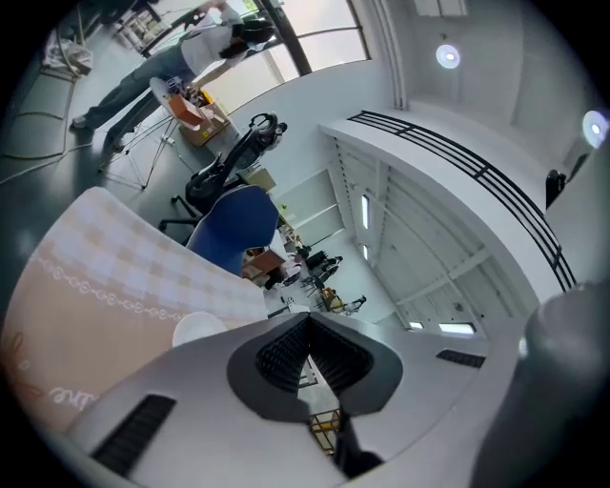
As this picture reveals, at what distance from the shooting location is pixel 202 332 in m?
0.24

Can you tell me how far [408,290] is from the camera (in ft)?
11.42

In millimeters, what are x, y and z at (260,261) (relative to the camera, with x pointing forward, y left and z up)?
(1605, 528, -223)

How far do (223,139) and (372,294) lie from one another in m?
6.07

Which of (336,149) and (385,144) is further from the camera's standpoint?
(336,149)

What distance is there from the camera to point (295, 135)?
2854 mm

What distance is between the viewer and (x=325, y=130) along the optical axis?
2709 mm

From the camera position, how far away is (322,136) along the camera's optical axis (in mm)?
3040

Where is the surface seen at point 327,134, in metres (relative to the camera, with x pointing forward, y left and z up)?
(3.035, -0.517, 2.656)

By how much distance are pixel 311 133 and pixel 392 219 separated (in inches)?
107.11

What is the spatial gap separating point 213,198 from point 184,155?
150.4cm

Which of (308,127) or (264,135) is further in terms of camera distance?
(308,127)

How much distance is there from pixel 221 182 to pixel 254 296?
0.74 m

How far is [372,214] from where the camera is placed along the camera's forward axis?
3481 millimetres

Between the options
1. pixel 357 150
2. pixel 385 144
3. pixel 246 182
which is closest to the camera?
pixel 246 182

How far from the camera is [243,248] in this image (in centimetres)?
96.1

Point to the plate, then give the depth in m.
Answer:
(195, 329), 0.231 m

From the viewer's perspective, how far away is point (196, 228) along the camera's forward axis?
705 millimetres
